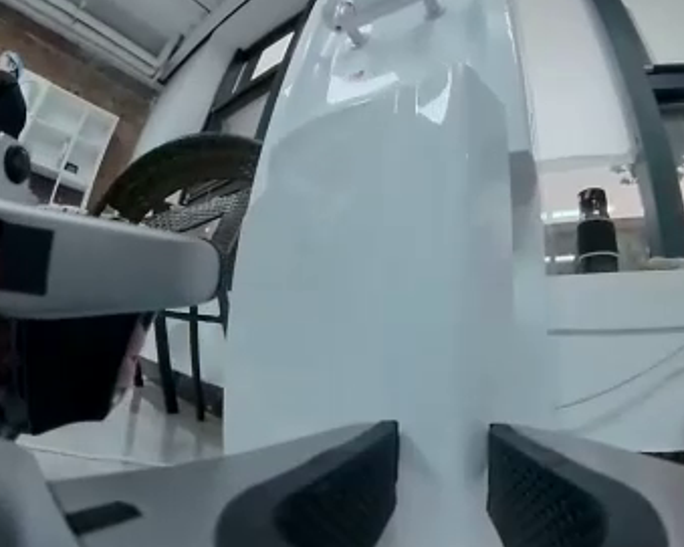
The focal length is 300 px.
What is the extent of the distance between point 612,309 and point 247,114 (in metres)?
2.482

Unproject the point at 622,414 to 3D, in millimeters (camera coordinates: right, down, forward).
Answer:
(384, 211, 287)

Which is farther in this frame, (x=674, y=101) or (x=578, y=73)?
(x=578, y=73)

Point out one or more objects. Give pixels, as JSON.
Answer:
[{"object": "cabinet door", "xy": [408, 281]}]

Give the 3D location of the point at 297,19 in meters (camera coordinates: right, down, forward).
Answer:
(-0.483, -1.969, 2.107)

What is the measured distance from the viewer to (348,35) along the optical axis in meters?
0.355

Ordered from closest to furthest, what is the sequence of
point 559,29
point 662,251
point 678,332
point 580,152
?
point 678,332 < point 662,251 < point 580,152 < point 559,29

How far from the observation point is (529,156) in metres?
0.171

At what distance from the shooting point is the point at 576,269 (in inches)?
21.39

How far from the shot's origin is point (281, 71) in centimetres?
179.2

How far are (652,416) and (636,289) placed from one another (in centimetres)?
19.8

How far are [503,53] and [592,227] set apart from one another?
0.520m

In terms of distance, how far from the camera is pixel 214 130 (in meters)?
2.352

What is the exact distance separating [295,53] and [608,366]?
0.649 m

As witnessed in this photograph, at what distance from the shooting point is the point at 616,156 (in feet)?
1.938

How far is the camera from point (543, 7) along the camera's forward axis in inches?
32.41

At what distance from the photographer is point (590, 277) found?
37.1 centimetres

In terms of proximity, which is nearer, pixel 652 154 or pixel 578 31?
pixel 652 154
